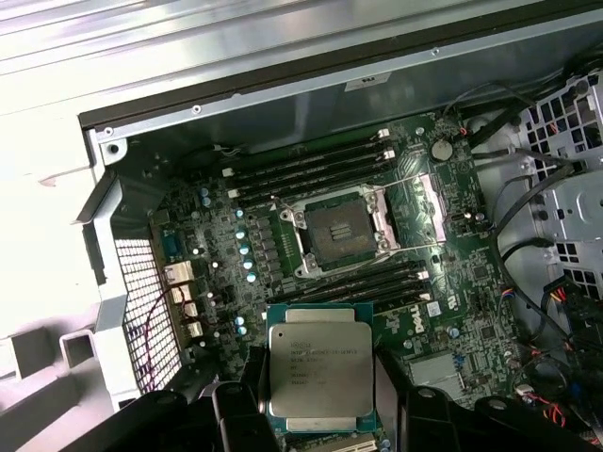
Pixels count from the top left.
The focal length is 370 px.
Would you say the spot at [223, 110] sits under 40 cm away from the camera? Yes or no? yes
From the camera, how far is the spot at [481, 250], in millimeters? 359 mm
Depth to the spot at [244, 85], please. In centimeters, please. 20.4 cm
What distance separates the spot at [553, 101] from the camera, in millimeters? 325 mm
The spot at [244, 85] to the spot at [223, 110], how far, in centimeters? 1.8 cm
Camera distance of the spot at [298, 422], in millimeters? 148 mm
